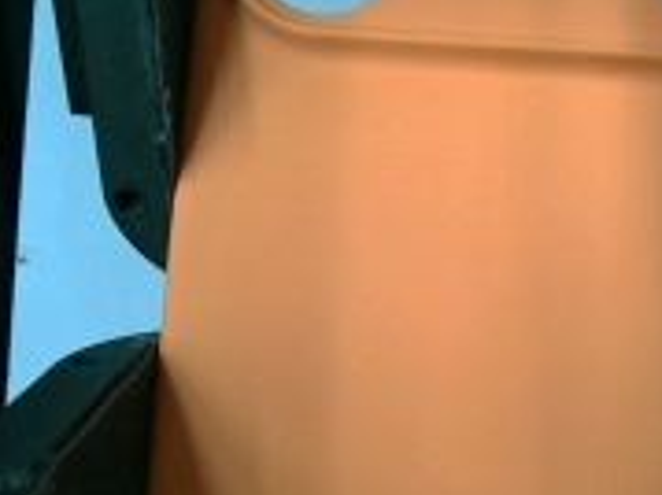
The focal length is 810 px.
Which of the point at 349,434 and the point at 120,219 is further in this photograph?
the point at 120,219

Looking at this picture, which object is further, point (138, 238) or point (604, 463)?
point (138, 238)

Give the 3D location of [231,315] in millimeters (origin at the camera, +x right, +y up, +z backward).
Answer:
(-10, -7, -84)

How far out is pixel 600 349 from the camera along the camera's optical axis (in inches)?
3.12

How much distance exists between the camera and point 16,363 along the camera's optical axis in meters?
0.18

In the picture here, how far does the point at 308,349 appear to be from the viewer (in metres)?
0.08

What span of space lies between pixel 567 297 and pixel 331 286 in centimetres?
2.4

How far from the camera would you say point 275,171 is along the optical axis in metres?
0.09

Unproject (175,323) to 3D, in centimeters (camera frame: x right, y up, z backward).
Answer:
(-1.6, -0.8, -8.4)

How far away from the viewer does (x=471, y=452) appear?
0.257 ft

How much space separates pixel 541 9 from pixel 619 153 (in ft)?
0.06

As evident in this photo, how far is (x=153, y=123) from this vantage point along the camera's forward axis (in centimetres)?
9.1

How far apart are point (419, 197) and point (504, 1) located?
2.2 cm

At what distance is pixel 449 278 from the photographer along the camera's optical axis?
0.08 meters

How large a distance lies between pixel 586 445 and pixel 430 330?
1.9 cm

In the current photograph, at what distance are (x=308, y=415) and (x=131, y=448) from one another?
17 mm

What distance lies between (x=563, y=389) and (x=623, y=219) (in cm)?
1.9

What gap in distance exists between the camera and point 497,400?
3.11 inches

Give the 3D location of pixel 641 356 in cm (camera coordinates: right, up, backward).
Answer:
(3.2, -1.1, -7.9)

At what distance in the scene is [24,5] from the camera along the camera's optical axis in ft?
0.93

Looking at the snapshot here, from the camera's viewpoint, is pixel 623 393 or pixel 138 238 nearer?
pixel 623 393
